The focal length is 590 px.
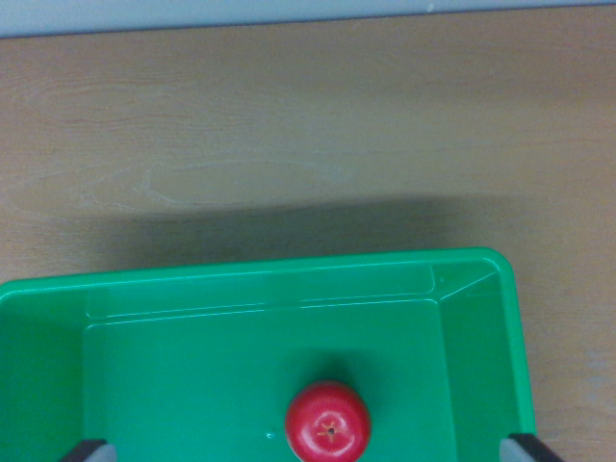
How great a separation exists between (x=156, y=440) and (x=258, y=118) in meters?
0.330

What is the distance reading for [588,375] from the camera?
0.575 metres

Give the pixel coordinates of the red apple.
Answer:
(327, 422)

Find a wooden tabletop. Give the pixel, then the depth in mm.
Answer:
[289,125], 609 mm

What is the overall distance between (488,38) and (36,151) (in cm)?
48.3

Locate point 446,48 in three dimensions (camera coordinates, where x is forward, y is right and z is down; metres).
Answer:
(0.627, 0.142, -0.201)

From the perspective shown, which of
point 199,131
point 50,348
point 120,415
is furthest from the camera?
point 199,131

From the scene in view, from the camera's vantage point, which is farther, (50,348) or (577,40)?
(577,40)

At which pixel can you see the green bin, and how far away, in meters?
[289,264], 0.457 meters

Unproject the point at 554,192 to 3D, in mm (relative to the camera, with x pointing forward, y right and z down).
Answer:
(604, 247, -46)

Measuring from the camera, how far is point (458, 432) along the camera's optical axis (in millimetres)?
556

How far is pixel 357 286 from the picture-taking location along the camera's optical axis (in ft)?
1.743

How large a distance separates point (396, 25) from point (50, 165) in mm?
386

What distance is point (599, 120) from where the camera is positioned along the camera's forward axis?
0.617 meters

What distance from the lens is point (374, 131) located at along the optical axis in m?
0.610

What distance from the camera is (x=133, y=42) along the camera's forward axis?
620 mm

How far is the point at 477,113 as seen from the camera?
61.6cm

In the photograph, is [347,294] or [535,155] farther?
[535,155]

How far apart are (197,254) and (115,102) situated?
0.595ft

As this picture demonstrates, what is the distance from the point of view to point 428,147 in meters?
0.609
